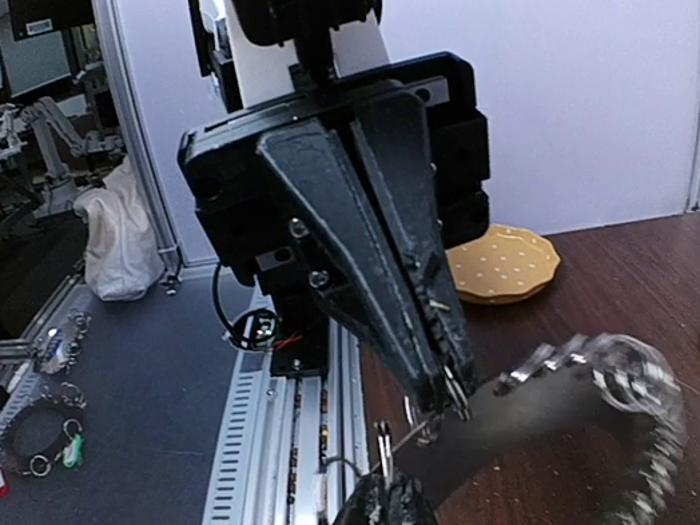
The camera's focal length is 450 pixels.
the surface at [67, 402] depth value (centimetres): 51.0
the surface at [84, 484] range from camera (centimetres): 39.9
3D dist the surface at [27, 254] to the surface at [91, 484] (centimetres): 347.3
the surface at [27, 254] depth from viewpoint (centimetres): 299.7
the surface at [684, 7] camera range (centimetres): 55.8
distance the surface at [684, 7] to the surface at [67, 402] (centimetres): 115.9
